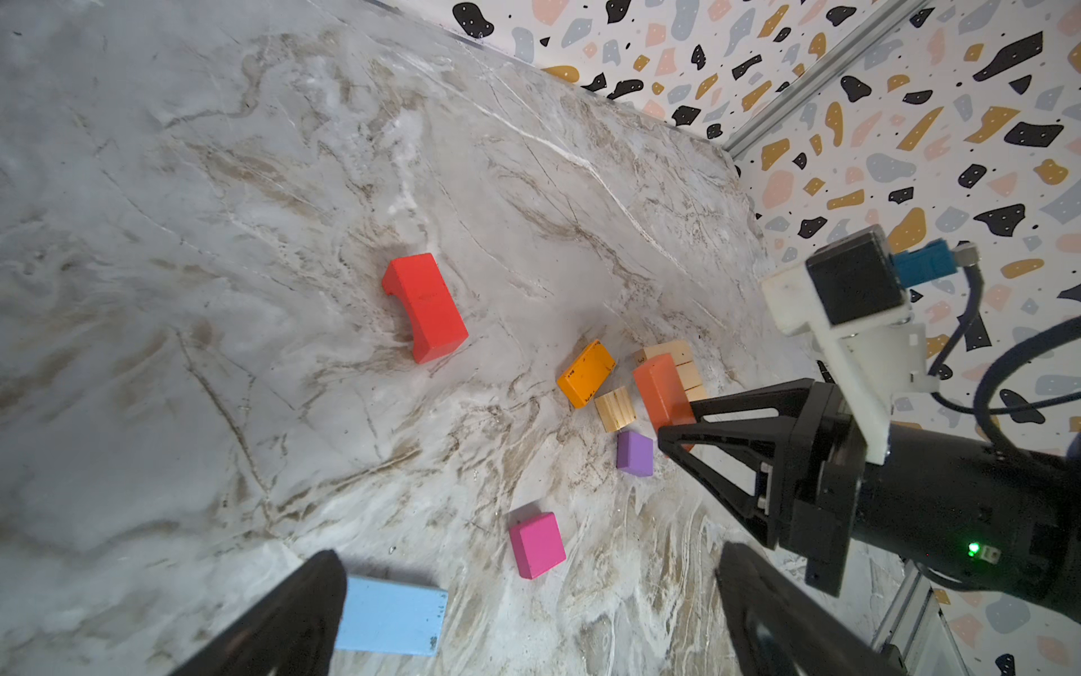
<question>At a constant speed, which of the small tan block at <613, 404> or the blue block at <392, 613> would the camera reach sooner if heading straight for it?</question>
<answer>the blue block</answer>
<question>If you crop this photo a little at a time from the top edge, which of the small tan block at <613, 404> or the blue block at <392, 613> gets cut off first?</question>
<answer>the small tan block</answer>
<question>With image rows numbered from the top starting at zero, is the row number of the magenta cube at <535, 536> smaller than that of the small tan block at <613, 404>?</question>
<answer>no</answer>
